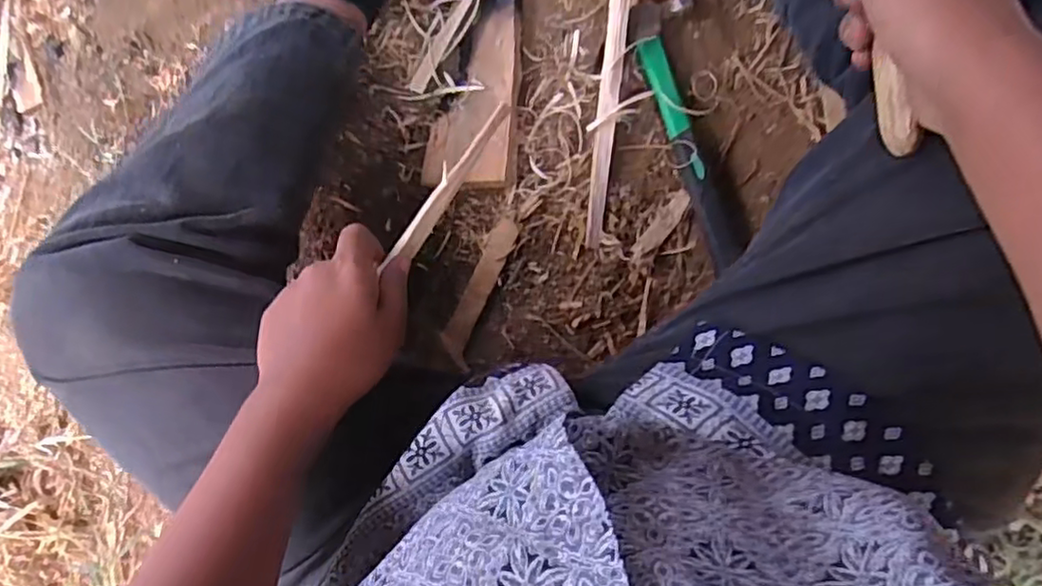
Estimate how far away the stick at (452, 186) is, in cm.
52.3
